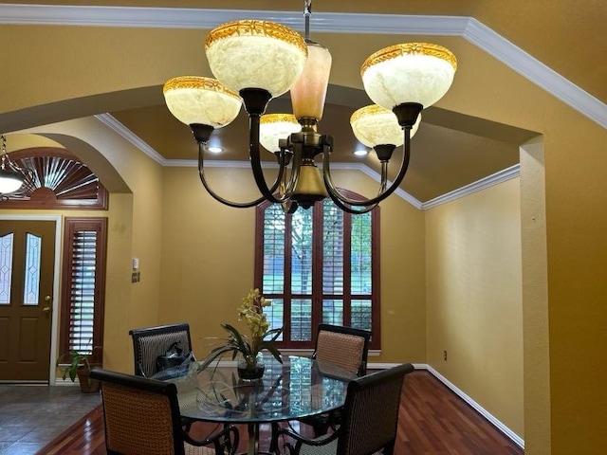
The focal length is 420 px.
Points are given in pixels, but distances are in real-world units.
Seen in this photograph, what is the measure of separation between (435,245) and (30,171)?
481 centimetres

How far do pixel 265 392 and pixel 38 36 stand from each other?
6.76ft

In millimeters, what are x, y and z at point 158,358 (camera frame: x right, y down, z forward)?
(-1036, 941, 3006)

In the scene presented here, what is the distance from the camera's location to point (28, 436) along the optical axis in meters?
3.35

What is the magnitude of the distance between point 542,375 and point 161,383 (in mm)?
1688

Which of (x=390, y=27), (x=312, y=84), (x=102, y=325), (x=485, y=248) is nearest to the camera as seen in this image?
(x=312, y=84)

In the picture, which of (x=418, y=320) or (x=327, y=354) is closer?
(x=327, y=354)

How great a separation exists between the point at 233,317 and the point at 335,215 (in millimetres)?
1885

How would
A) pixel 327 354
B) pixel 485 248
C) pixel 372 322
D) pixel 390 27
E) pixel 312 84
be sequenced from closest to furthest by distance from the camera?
pixel 312 84
pixel 390 27
pixel 327 354
pixel 485 248
pixel 372 322

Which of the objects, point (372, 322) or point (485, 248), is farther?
point (372, 322)

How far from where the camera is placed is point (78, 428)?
352cm

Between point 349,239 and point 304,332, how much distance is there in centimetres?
136

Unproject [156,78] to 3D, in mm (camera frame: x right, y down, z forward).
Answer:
(-661, -670, 1881)

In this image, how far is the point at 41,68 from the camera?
1.88m

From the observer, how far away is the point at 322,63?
4.65 ft

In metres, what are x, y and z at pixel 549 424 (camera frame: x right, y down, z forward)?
(1.10, 0.88, 1.87)

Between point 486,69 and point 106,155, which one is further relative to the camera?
point 106,155

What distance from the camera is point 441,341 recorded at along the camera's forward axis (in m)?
5.05

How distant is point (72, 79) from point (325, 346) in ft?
8.05

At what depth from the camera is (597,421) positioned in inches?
74.2

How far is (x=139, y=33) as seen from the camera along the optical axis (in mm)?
1891

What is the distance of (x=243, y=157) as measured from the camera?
530 cm

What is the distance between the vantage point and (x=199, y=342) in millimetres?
5434
